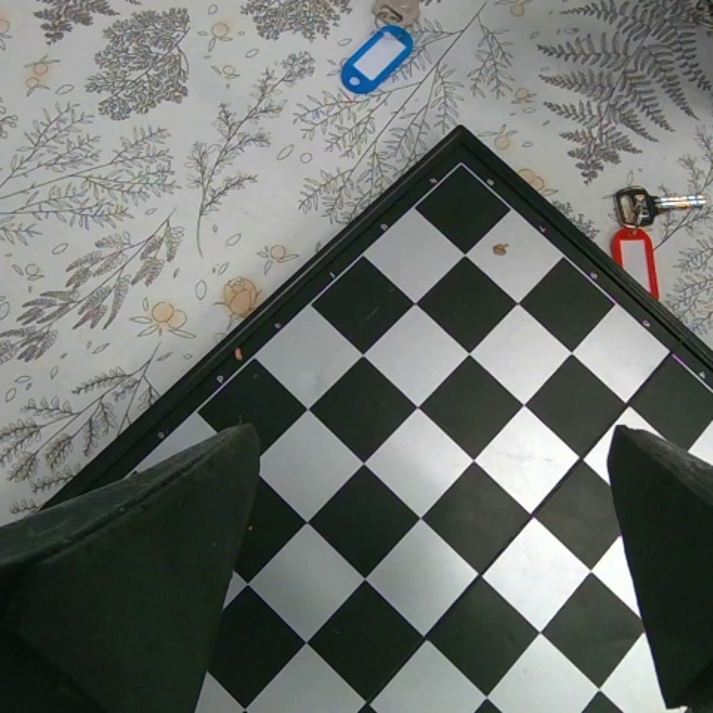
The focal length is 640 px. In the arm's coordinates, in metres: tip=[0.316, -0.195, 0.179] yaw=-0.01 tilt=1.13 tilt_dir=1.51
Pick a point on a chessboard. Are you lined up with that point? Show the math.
Chessboard: at (441, 367)
Going straight down, the gripper lands at: (402, 485)
Error right in the image ≈ 0.018 m
Error up in the image ≈ 0.055 m
Image right, in the arm's axes = (cos(yaw), sin(yaw)) = (cos(-0.01), sin(-0.01)) = (1.000, -0.010)
Image up, in the arm's axes = (-sin(yaw), cos(yaw)) = (0.010, 1.000)
Move = error right × image right + error up × image up = 0.018 × (1.000, -0.010) + 0.055 × (0.010, 1.000) = (0.019, 0.055) m
Goal = tip + move = (0.316, -0.195) + (0.019, 0.055) = (0.335, -0.140) m
Distance to move = √(0.019² + 0.055²) = 0.058 m
Lined up (within 0.02 m)? 0.058 ≥ 0.02, so no
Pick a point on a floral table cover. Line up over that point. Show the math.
Floral table cover: at (91, 162)
Going straight down, the gripper lands at: (402, 485)
Error right in the image ≈ -0.162 m
Error up in the image ≈ 0.163 m
Image right, in the arm's axes = (cos(yaw), sin(yaw)) = (cos(-0.01), sin(-0.01)) = (1.000, -0.010)
Image up, in the arm's axes = (-sin(yaw), cos(yaw)) = (0.010, 1.000)
Move = error right × image right + error up × image up = -0.162 × (1.000, -0.010) + 0.163 × (0.010, 1.000) = (-0.160, 0.165) m
Goal = tip + move = (0.316, -0.195) + (-0.160, 0.165) = (0.156, -0.030) m
Distance to move = √((-0.160)² + 0.165²) = 0.230 m
Lined up before the move (within 0.02 m)? 0.230 ≥ 0.02, so no
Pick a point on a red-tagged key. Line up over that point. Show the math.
Red-tagged key: at (630, 245)
Going straight down, the gripper lands at: (402, 485)
Error right in the image ≈ 0.124 m
Error up in the image ≈ 0.130 m
Image right, in the arm's axes = (cos(yaw), sin(yaw)) = (cos(-0.01), sin(-0.01)) = (1.000, -0.010)
Image up, in the arm's axes = (-sin(yaw), cos(yaw)) = (0.010, 1.000)
Move = error right × image right + error up × image up = 0.124 × (1.000, -0.010) + 0.130 × (0.010, 1.000) = (0.125, 0.129) m
Goal = tip + move = (0.316, -0.195) + (0.125, 0.129) = (0.441, -0.066) m
Distance to move = √(0.125² + 0.129²) = 0.180 m
Lined up before the move (within 0.02 m)? 0.180 ≥ 0.02, so no
